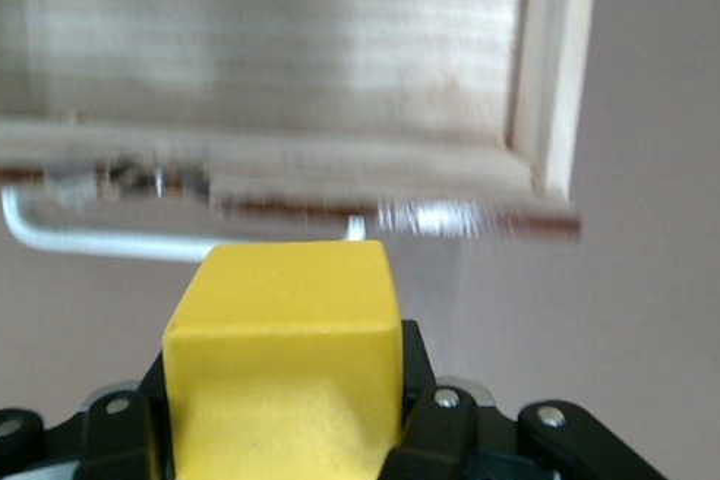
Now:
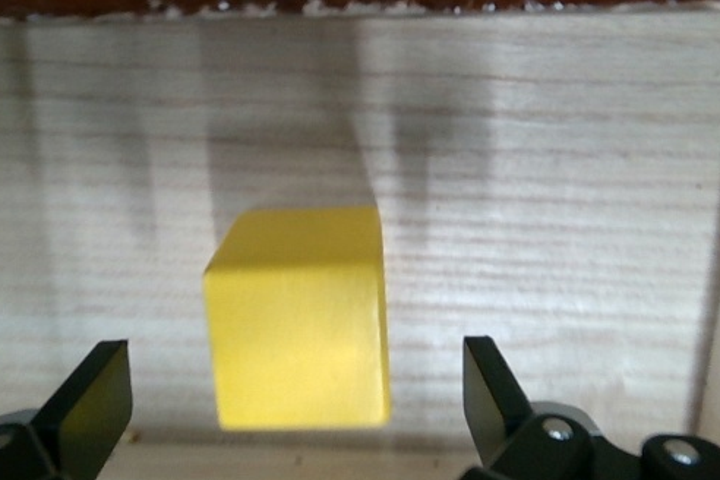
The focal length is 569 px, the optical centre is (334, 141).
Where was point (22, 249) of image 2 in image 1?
out of view
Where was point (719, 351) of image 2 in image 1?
[524, 47]
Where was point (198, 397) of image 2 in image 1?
[130, 82]
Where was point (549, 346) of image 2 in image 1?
[400, 44]
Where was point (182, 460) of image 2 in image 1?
[114, 128]
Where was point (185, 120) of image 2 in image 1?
out of view
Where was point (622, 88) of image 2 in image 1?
out of view
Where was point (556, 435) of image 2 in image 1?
on the gripper
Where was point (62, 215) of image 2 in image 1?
out of view
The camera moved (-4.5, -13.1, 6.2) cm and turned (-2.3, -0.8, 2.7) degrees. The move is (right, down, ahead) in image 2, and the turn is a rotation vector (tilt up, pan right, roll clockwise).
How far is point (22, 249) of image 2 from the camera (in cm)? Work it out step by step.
Match in image 1: out of view, so can't triangulate
Estimated depth ≈ 20.4 cm
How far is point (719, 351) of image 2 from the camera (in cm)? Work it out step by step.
Match in image 1: (524, 47)
Lens distortion: small
Without the rotation = (524, 47) rotated by (2.3, 0.8, -2.7) degrees = (529, 14)
Shift in y = 14 − 351 = -337 px
Pixels from centre = 14 − 141 = -127 px
Depth = (focal length × move down − pixels from centre × move ahead) / shift = (569 × (-13.1) − (-127) × 6.2) / (-337) = (-7453.9 − (-787.4)) / (-337) = -6666.5 / (-337) = 19.8 cm
